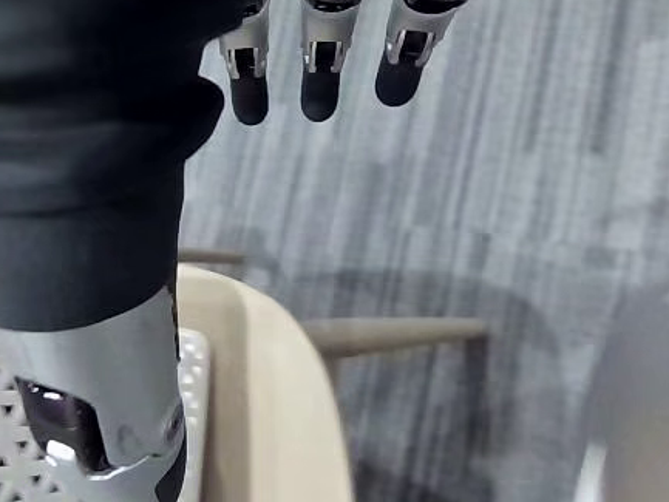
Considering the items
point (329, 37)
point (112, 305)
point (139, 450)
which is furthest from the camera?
point (329, 37)

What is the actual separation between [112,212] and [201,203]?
967 mm

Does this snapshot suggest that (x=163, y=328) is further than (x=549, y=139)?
No

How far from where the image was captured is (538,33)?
2.223 feet

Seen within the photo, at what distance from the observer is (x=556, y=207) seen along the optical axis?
626 millimetres

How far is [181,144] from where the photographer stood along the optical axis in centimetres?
5.8

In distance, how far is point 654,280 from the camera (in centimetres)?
56.2

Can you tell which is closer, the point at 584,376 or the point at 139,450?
the point at 139,450

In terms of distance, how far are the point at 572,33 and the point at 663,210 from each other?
264mm

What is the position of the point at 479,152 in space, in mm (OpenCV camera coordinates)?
(203, -142, 692)

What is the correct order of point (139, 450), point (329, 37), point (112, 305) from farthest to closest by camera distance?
point (329, 37) > point (139, 450) > point (112, 305)

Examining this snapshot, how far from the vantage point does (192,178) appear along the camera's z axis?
1.02 meters

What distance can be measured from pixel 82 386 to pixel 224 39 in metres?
0.10

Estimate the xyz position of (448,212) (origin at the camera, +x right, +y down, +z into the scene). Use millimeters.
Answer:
(162, -57, 699)

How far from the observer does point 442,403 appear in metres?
0.65

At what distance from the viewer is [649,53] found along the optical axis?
60.5 centimetres

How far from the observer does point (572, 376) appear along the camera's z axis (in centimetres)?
58.2

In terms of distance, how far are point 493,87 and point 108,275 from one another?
0.73 metres

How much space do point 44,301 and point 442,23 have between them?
13.4 centimetres

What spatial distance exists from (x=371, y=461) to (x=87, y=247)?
69.6 cm

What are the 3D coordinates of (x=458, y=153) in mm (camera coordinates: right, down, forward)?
(178, -144, 709)

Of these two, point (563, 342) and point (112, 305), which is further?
point (563, 342)

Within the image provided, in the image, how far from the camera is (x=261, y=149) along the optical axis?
916 mm
